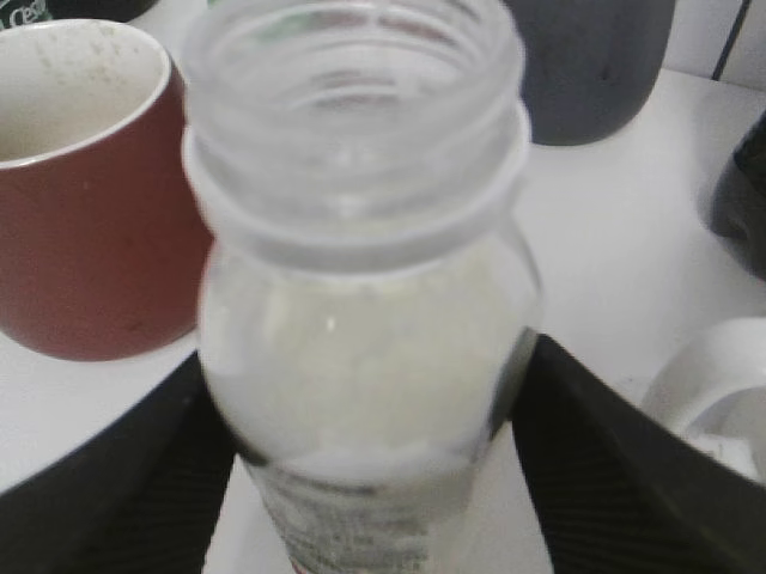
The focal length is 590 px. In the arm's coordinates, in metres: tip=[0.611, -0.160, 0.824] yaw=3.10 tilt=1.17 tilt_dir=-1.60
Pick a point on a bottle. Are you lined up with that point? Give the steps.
Bottle: pixel (12, 17)
Where the gripper would land, going straight down: (385, 501)
Gap right in the image ≈ -0.152 m
Gap up in the image ≈ 0.188 m
Image right, in the arm's axes = (cos(yaw), sin(yaw)) = (cos(3.10), sin(3.10)) = (-0.999, 0.042)
Image up, in the arm's axes = (-sin(yaw), cos(yaw)) = (-0.042, -0.999)
Move = gap right × image right + gap up × image up = -0.152 × (-0.999, 0.042) + 0.188 × (-0.042, -0.999) = (0.144, -0.194) m
New position = tip + move = (0.611, -0.160) + (0.144, -0.194) = (0.755, -0.354) m
Length of the move = √(0.144² + (-0.194)²) = 0.242 m
Lined up (within 0.02 m)? 0.242 ≥ 0.02, so no
